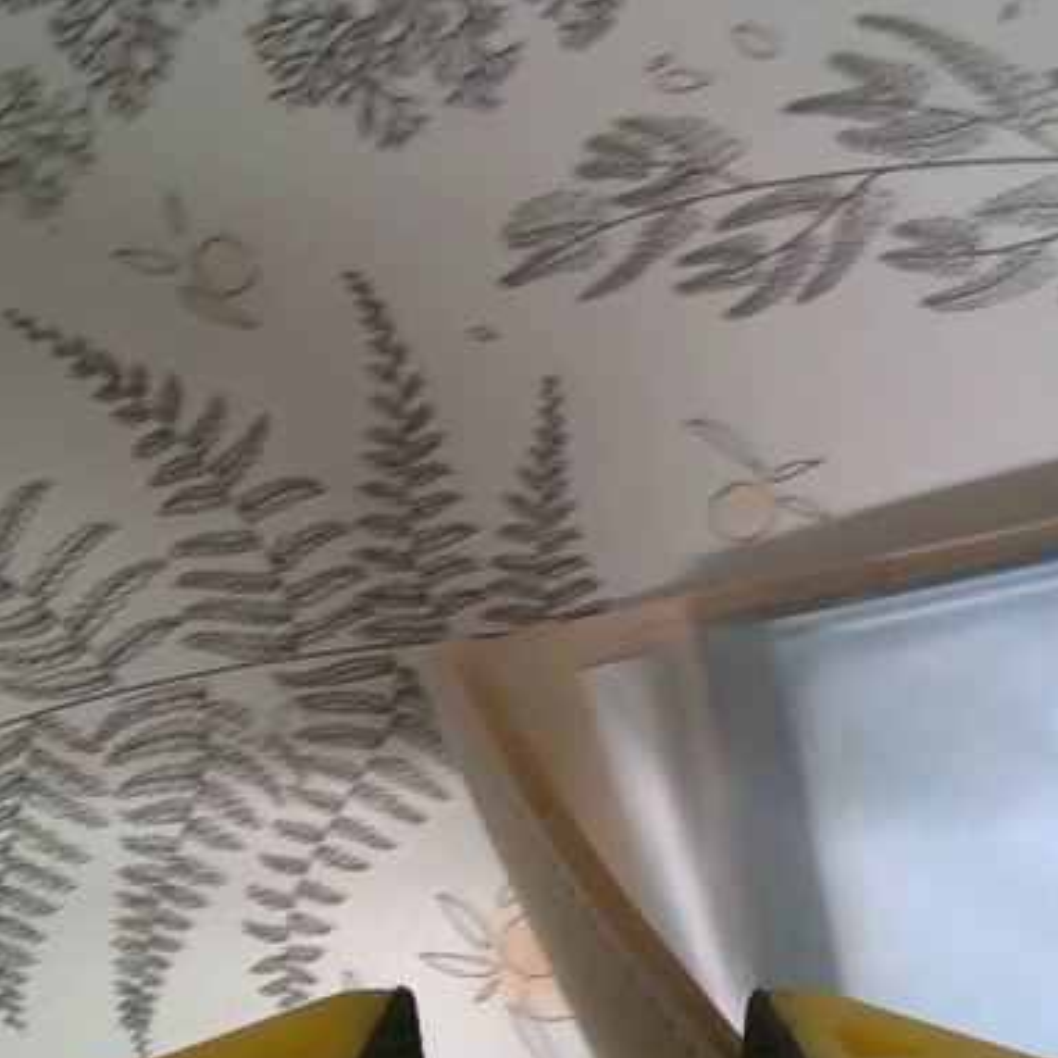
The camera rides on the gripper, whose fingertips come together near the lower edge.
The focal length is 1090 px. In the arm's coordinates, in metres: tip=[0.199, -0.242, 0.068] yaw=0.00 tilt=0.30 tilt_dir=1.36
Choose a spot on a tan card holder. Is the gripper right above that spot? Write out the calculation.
Tan card holder: at (512, 703)
Spot straight below the gripper: (555, 847)
Offset right in the picture ≈ -0.006 m
Offset up in the picture ≈ 0.018 m
Picture right, in the arm's axes = (cos(yaw), sin(yaw)) = (cos(0.00), sin(0.00)) = (1.000, 0.000)
Picture up, in the arm's axes = (-sin(yaw), cos(yaw)) = (0.000, 1.000)
Move = offset right × picture right + offset up × picture up = -0.006 × (1.000, 0.000) + 0.018 × (0.000, 1.000) = (-0.006, 0.018) m
Goal = tip + move = (0.199, -0.242) + (-0.006, 0.018) = (0.193, -0.224) m
Distance to move = √((-0.006)² + 0.018²) = 0.019 m
Lined up (within 0.02 m)? 0.019 < 0.02, so yes
